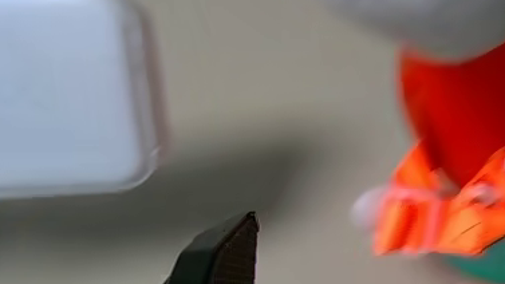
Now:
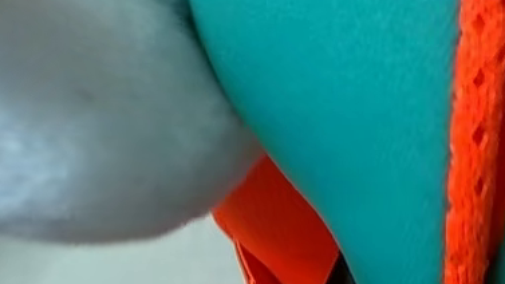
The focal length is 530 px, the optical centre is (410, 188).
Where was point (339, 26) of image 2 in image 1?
out of view
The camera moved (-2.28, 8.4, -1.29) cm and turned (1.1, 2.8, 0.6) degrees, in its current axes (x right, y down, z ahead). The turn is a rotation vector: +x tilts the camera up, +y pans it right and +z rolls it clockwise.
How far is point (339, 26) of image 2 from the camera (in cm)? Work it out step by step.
Same point in image 1: out of view, so can't triangulate
Depth ≈ 6.2 cm
